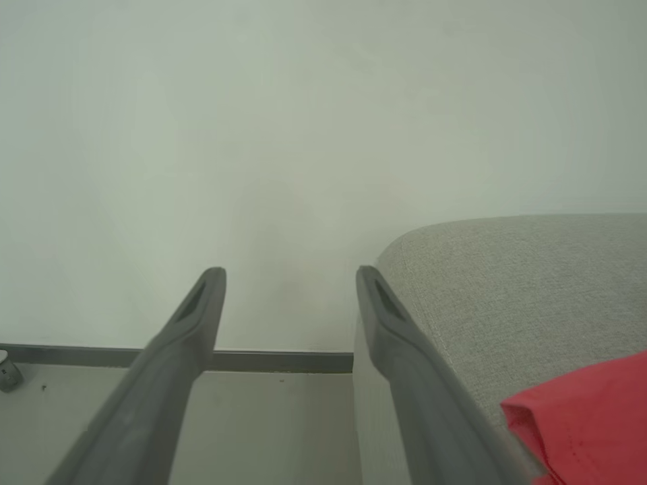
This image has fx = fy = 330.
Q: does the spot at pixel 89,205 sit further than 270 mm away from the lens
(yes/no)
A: Yes.
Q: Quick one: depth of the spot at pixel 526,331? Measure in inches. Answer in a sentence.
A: The spot at pixel 526,331 is at a depth of 8.2 in.
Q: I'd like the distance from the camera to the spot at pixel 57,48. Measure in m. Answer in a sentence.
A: In camera coordinates, the spot at pixel 57,48 has a depth of 0.383 m.
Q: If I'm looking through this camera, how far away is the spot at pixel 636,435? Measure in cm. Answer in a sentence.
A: Along the camera's viewing axis, the spot at pixel 636,435 is 12.9 cm out.
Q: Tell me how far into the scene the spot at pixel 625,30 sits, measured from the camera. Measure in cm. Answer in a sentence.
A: From the viewpoint of this photo, the spot at pixel 625,30 is 35.1 cm away.
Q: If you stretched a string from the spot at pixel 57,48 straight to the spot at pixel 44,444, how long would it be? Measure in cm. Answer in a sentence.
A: As the crow flies, the spot at pixel 57,48 to the spot at pixel 44,444 is 58.5 cm.
